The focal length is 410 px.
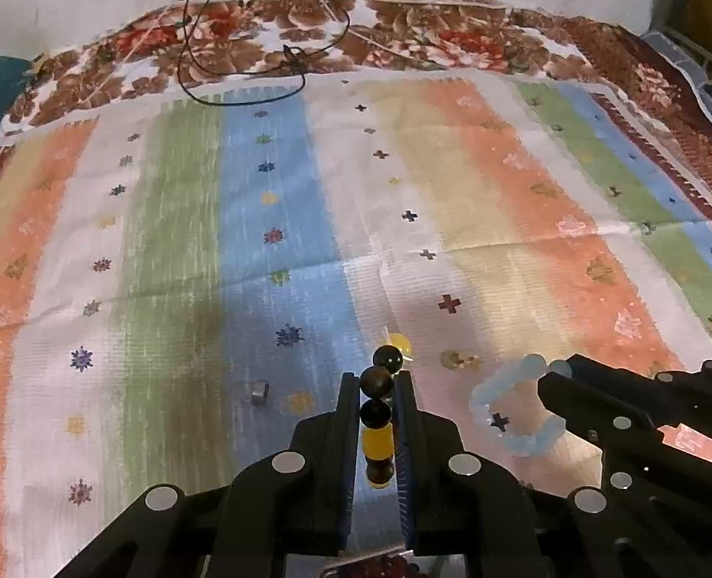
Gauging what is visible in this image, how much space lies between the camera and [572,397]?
14.0 centimetres

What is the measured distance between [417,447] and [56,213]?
20.37 inches

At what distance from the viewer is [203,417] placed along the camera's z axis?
11.04 inches

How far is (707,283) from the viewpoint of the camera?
0.392m

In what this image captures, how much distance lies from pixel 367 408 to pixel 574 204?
1.499 ft

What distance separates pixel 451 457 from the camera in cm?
7.9

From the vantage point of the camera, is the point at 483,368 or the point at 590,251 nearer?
the point at 483,368

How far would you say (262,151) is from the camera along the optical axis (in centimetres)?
48.2

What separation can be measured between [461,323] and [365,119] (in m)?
0.339

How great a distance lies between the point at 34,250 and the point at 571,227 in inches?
24.93

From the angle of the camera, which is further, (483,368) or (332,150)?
(332,150)

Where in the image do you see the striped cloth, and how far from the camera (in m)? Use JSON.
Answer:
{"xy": [209, 221], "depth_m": 0.405}

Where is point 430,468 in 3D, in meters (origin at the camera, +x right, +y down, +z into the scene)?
(0.015, 0.038, 0.080)

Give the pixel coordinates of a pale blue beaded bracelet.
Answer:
[511,404]

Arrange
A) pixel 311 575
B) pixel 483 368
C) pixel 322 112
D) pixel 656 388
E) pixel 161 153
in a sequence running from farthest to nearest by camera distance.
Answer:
pixel 322 112, pixel 161 153, pixel 483 368, pixel 311 575, pixel 656 388

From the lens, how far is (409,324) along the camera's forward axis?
34.0cm

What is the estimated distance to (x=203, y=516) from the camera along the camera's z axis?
0.067 metres

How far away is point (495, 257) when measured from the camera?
39.0 centimetres

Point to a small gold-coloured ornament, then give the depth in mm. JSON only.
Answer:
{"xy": [459, 361], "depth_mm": 321}

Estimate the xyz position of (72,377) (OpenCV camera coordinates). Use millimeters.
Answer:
(-243, 75, 283)
